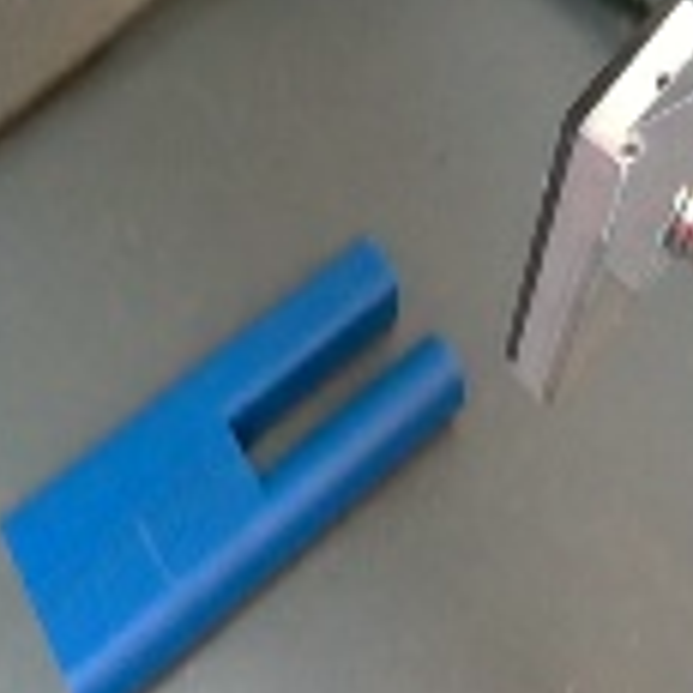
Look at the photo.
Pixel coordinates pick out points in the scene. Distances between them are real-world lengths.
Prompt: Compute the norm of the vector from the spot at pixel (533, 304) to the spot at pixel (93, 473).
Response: around 112 mm

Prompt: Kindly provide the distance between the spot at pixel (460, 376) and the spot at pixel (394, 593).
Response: around 40 mm

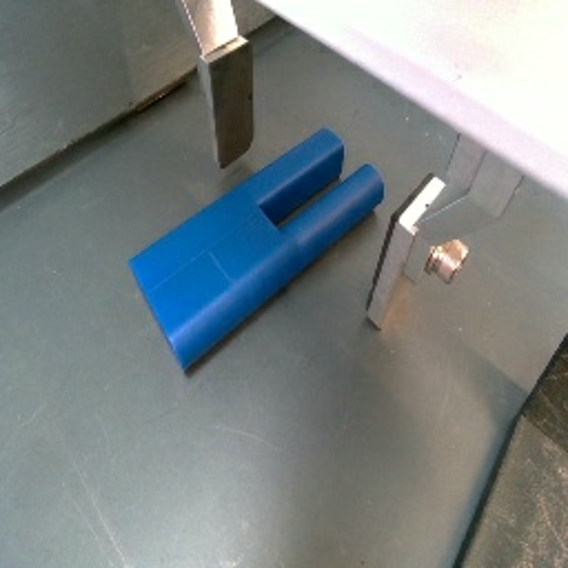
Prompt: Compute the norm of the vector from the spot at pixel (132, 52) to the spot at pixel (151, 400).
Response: around 149 mm

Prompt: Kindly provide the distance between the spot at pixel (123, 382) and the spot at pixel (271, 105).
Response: around 141 mm

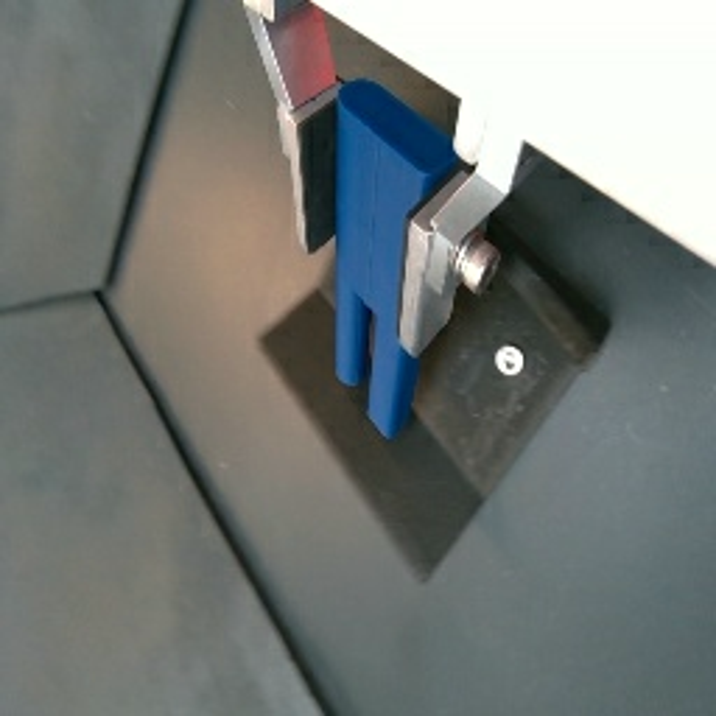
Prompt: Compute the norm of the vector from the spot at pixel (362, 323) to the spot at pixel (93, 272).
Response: around 278 mm

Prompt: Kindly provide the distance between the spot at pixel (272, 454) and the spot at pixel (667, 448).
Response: around 205 mm

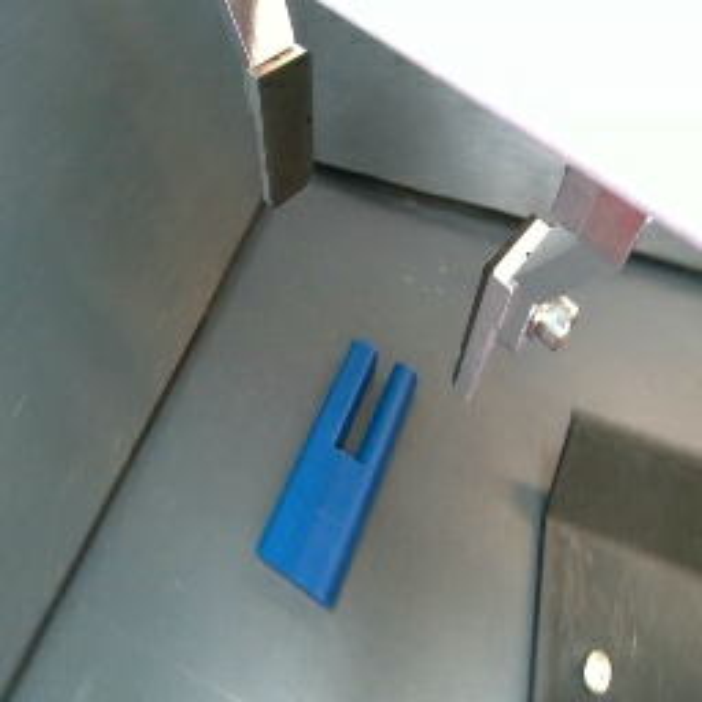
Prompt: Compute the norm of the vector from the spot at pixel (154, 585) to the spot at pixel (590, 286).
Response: around 281 mm

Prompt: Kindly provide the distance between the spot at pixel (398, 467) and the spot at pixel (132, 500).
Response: around 138 mm

